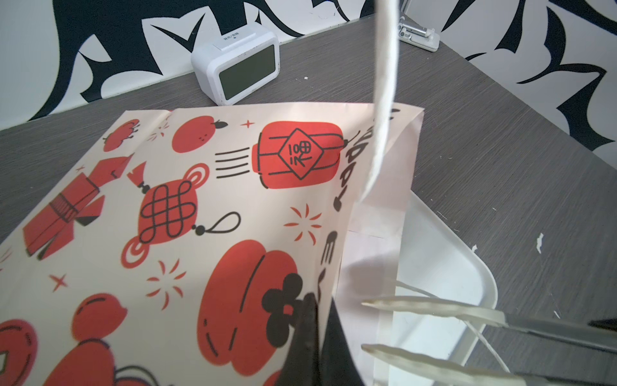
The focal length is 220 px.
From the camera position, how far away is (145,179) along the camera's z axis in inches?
7.43

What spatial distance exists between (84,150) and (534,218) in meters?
0.67

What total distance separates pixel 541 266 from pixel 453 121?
0.842 ft

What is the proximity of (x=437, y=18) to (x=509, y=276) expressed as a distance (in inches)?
24.81

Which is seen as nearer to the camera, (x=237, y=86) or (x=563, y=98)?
(x=237, y=86)

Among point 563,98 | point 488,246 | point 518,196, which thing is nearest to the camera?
point 488,246

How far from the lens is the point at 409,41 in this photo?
0.52 metres

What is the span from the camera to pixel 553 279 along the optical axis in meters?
0.30

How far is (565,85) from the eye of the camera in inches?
18.31

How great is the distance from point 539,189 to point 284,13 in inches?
22.67

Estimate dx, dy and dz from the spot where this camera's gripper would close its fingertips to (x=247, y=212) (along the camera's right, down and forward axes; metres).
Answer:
(-0.048, -0.032, 0.059)

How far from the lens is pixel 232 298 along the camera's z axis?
134 millimetres

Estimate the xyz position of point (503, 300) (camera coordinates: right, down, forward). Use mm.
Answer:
(239, 140, 276)

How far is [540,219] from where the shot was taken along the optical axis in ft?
1.12

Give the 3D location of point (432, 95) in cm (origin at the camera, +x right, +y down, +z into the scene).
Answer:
(24.1, -17.3, 45.0)

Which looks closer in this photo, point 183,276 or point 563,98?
point 183,276

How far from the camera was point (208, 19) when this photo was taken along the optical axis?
38.0 centimetres

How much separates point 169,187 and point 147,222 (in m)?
0.03

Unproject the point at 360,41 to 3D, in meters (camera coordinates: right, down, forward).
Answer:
(0.103, -0.312, 0.506)

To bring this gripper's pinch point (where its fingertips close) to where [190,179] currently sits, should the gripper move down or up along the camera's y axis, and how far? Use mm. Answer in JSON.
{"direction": "up", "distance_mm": 54}

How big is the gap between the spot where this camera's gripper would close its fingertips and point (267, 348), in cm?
4.8

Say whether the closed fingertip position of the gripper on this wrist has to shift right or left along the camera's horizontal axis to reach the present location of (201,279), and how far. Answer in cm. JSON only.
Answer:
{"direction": "left", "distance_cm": 7.6}

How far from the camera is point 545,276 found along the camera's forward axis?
0.30m

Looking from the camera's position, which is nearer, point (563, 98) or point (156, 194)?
point (156, 194)

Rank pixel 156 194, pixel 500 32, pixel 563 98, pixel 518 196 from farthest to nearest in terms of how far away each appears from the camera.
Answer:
1. pixel 500 32
2. pixel 563 98
3. pixel 518 196
4. pixel 156 194

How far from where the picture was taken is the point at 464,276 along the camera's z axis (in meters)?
0.28
